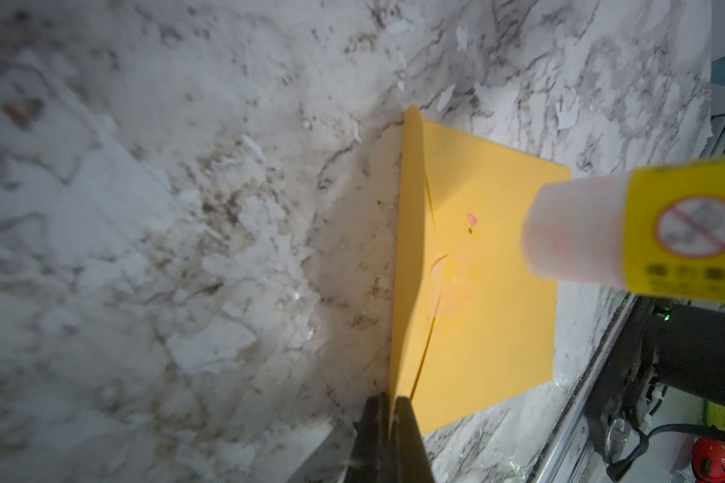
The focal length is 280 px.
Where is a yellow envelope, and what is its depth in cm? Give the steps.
Pixel: (474, 316)
Opposite edges: (471, 413), (487, 141)
Apparent size = sqrt((487 - 471)^2 + (413 - 141)^2) = 272 px
True size: about 10.7 cm
Depth = focal length * true size / apparent size = 280 * 10.7 / 272 = 11.0 cm
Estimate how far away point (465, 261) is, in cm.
10.9
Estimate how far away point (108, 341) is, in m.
0.06
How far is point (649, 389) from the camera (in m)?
0.21
